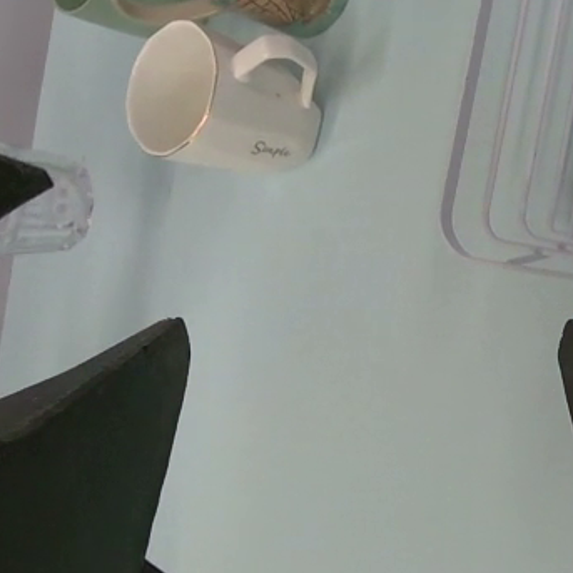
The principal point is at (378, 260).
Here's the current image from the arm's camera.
Where would the mug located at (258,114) be in the camera's coordinate system (x right, y down, z forward)? Give x, y, z in inches.
-2.9, -3.5, 15.8
